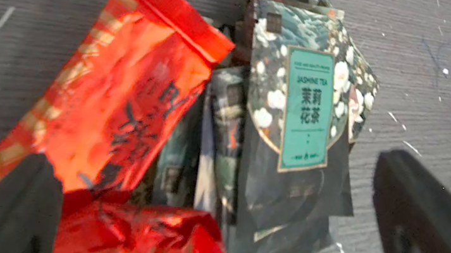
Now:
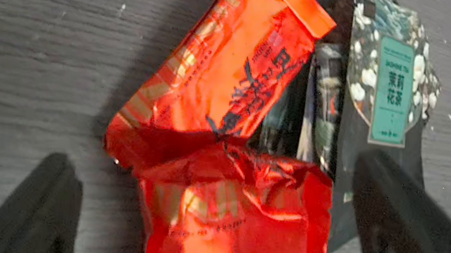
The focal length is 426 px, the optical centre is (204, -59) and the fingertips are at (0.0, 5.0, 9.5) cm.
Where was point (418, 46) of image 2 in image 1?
[339, 52]
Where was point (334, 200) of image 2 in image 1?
[236, 248]
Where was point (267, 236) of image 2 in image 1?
out of view
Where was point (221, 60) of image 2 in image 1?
[92, 106]
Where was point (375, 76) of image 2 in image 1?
[283, 96]
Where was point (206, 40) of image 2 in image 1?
[71, 87]
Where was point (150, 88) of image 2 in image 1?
[1, 152]
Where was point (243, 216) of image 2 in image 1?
out of view
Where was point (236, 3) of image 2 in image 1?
[109, 38]
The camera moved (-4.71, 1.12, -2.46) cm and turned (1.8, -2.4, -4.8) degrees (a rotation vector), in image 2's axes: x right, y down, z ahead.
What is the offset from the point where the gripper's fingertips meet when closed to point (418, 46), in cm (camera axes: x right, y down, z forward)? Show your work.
Same point in image 1: (339, 52)
Lens distortion: small
Without the rotation = (339, 52) rotated by (-1.8, 2.4, 4.8) degrees = (350, 80)
Disparity in x = 350 - 418 = -68 px
Pixels from centre = 350 - 204 = 146 px
Depth = (focal length * move right - pixels from centre * move ahead) / disparity = (426 * (-4.71) - 146 * (-2.46)) / (-68) = (-2006.46 - (-359.16)) / (-68) = -1647.3 / (-68) = 24.2 cm
Right of the camera: about 12.1 cm
Down from the camera: about 5.7 cm
Offset = (right, down, depth) - fingertips = (12.1, 5.7, 24.2) - (0.0, 5.0, 9.5) = (12.1, 0.7, 14.7) cm
If I closed now, would that point be between the fingertips? no
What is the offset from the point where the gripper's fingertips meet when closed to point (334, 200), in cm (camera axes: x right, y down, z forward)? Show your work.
Same point in image 1: (236, 248)
Lens distortion: small
Without the rotation = (236, 248) rotated by (-1.8, 2.4, 4.8) degrees = (228, 272)
Disparity in x = 228 - 334 = -106 px
Pixels from centre = 228 - 204 = 24 px
Depth = (focal length * move right - pixels from centre * move ahead) / disparity = (426 * (-4.71) - 24 * (-2.46)) / (-106) = (-2006.46 - (-59.04)) / (-106) = -1947.42 / (-106) = 18.4 cm
Right of the camera: about 5.6 cm
Down from the camera: about 10.5 cm
Offset = (right, down, depth) - fingertips = (5.6, 10.5, 18.4) - (0.0, 5.0, 9.5) = (5.6, 5.5, 8.9) cm
If I closed now, would that point be between the fingertips? no
